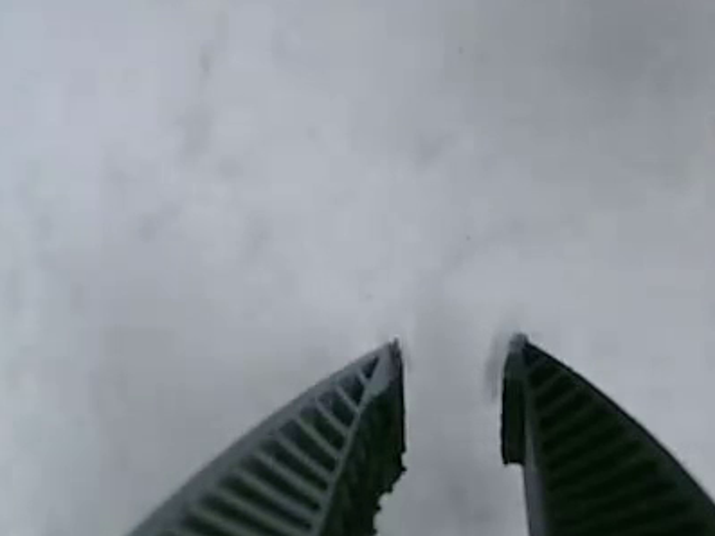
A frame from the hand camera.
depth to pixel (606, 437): 11.1 cm
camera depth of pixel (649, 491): 9.9 cm
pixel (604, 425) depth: 11.4 cm
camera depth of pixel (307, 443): 11.8 cm
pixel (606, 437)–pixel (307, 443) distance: 4.2 cm
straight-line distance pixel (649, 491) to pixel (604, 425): 1.5 cm
